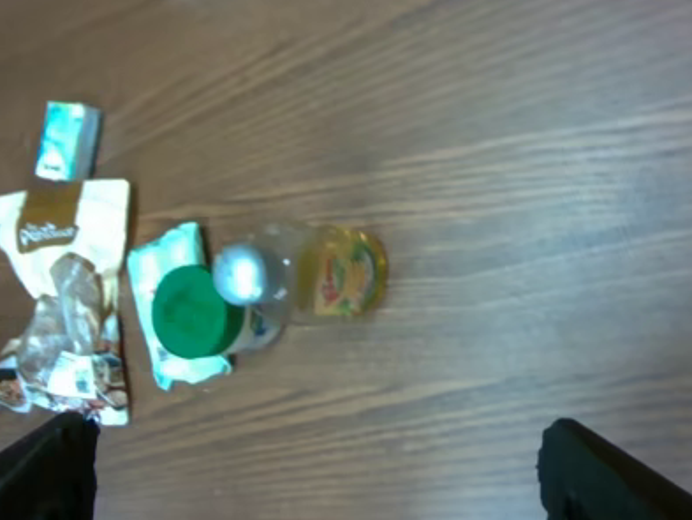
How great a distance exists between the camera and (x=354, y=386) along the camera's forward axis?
0.433 meters

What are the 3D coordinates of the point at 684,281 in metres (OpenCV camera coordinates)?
(0.203, 0.013, 0.348)

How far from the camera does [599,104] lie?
36.9cm

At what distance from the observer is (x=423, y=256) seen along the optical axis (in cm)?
41.3

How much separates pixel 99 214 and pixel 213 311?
19.0 cm

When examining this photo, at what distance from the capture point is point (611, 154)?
0.365 m

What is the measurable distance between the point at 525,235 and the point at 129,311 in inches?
14.00

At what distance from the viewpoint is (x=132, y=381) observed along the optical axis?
522 millimetres

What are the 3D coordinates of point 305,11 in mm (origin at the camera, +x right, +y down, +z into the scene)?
(-33, -204, 458)

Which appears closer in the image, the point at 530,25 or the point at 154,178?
the point at 530,25

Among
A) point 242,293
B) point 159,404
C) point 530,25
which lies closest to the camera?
point 242,293

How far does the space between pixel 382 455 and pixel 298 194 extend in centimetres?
20.8

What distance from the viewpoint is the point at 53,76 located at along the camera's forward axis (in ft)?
1.894

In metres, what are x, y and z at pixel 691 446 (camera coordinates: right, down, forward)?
(0.203, 0.110, 0.344)

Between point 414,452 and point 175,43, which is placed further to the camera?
point 175,43

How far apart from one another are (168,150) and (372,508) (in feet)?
1.132

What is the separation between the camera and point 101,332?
20.13 inches

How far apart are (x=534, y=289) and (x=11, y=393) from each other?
1.541 feet

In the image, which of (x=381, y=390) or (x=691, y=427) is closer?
(x=691, y=427)

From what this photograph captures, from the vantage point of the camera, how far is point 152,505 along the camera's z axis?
50.8 centimetres

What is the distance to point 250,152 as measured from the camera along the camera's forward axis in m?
0.476

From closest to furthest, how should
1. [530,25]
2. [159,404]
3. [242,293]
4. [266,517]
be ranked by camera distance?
[242,293] < [530,25] < [266,517] < [159,404]

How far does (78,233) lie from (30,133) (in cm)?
16.4
